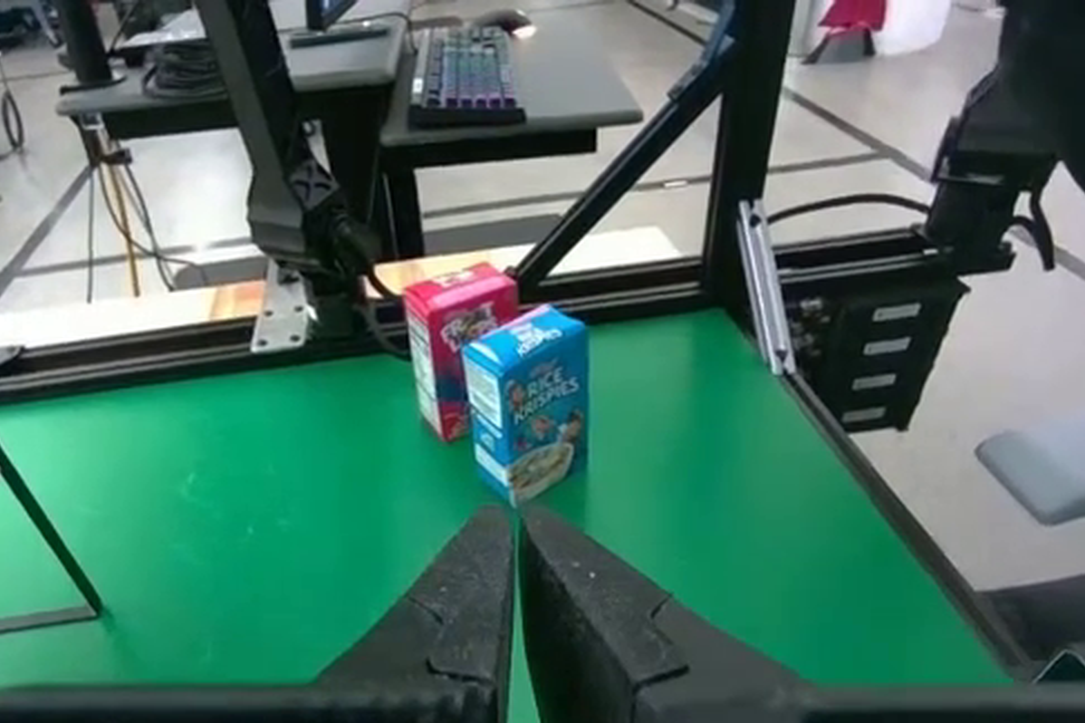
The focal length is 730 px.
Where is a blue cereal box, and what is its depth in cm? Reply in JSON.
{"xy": [527, 367], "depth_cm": 45.1}
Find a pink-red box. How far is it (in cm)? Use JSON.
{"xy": [458, 302], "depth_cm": 51.0}
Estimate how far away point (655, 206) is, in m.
2.701
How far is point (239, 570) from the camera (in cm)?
49.2
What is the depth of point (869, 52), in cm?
401.8
